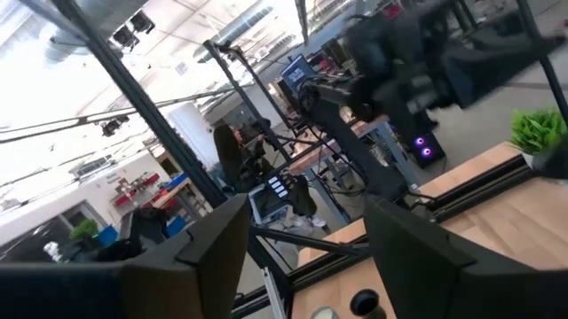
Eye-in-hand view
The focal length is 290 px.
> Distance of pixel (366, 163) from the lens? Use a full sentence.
The camera is separated from pixel (366, 163) by 66.7 cm.
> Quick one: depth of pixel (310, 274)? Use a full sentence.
The estimated depth of pixel (310, 274) from the camera is 78.1 cm.
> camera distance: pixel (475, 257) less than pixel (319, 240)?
yes
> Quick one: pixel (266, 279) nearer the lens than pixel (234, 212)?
no
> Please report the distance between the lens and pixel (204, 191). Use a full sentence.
Pixel (204, 191) is at a depth of 72.3 cm.
